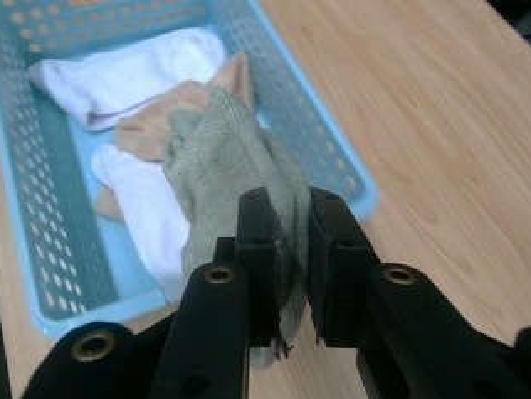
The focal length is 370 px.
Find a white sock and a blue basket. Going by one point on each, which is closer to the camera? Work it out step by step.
White sock: at (99, 88), depth ≈ 33.6 cm
Blue basket: at (89, 283), depth ≈ 26.6 cm
Compare the depths: 26.6 < 33.6
Closer: blue basket
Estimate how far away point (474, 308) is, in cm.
29.1
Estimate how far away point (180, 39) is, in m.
0.37
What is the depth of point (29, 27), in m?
0.33
